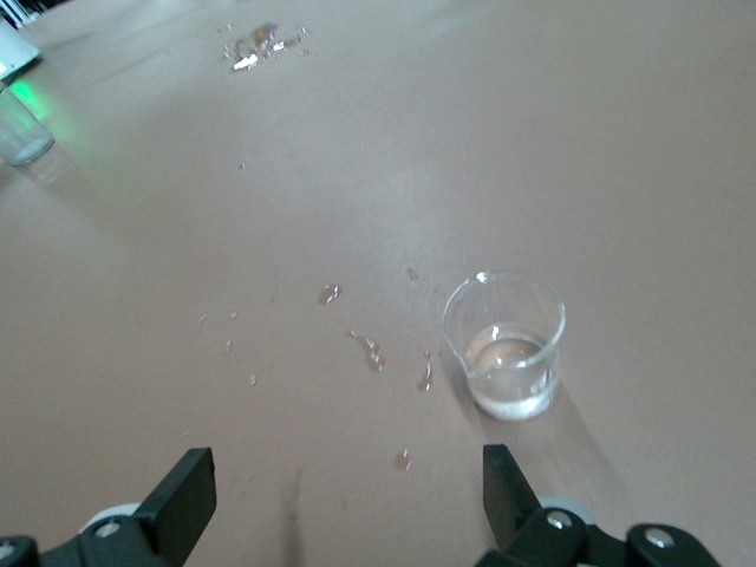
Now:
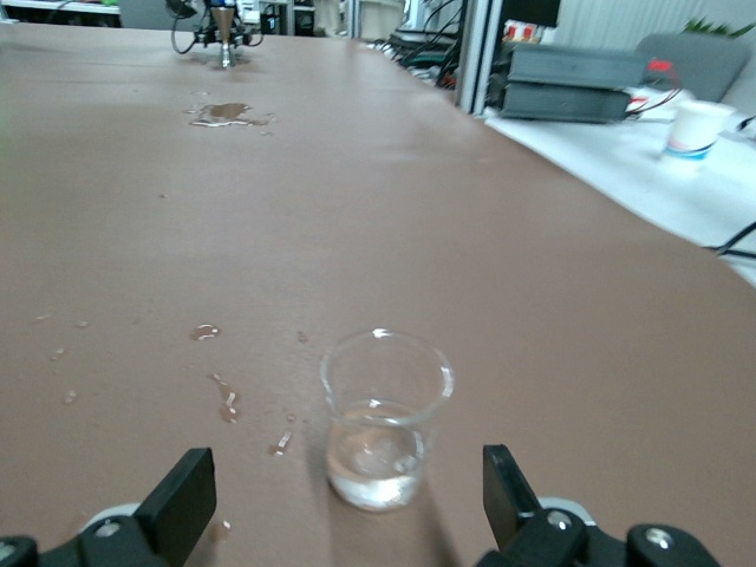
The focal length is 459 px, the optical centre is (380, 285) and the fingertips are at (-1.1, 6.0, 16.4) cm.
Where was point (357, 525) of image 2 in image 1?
[510, 434]
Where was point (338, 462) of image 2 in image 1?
[479, 391]
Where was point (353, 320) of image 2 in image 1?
[455, 241]
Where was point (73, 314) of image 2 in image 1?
[223, 309]
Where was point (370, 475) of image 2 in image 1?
[509, 398]
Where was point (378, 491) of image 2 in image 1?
[520, 408]
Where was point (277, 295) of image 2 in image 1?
[377, 237]
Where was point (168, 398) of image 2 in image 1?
[323, 362]
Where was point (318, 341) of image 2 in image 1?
[427, 274]
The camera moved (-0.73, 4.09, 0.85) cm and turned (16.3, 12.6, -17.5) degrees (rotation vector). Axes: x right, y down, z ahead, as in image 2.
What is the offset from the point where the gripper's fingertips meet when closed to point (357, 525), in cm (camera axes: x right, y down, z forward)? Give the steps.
Match in image 1: (510, 434)
Lens distortion: small
Without the rotation = (510, 434) rotated by (-16.3, -12.6, 17.5) degrees = (340, 612)
Shift in y = 612 - 525 = 87 px
Pixels from centre = 612 - 285 = 327 px
Depth = (focal length · move down - pixels from centre · move ahead) / shift = (459 · 4.09 - 327 · 0.85) / 87 = (1877.31 - 277.95) / 87 = 1599.36 / 87 = 18.4 cm
Right of the camera = (x - centre x) · depth / focal length = (357 - 380) · 18.4 / 459 = -0.9 cm
Down from the camera = (y - centre y) · depth / focal length = (525 - 285) · 18.4 / 459 = 9.6 cm
Offset = (right, down, depth) - fingertips = (-0.9, 9.6, 18.4) - (-1.1, 6.0, 16.4) = (0.2, 3.6, 2.0) cm
Between the fingers? no
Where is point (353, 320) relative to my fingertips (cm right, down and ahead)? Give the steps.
Match in image 1: (455, 241)
Lens distortion: small
Without the rotation = (455, 241) rotated by (-16.3, -12.6, 17.5) degrees = (344, 380)
Shift in y = 380 - 320 = 60 px
Pixels from centre = 380 - 285 = 95 px
Depth = (focal length · move down - pixels from centre · move ahead) / shift = (459 · 4.09 - 95 · 0.85) / 60 = (1877.31 - 80.75) / 60 = 1796.56 / 60 = 29.9 cm
Right of the camera = (x - centre x) · depth / focal length = (353 - 380) · 29.9 / 459 = -1.8 cm
Down from the camera = (y - centre y) · depth / focal length = (320 - 285) · 29.9 / 459 = 2.3 cm
Offset = (right, down, depth) - fingertips = (-1.8, 2.3, 29.9) - (-1.1, 6.0, 16.4) = (-0.7, -3.7, 13.5) cm
Between the fingers? no
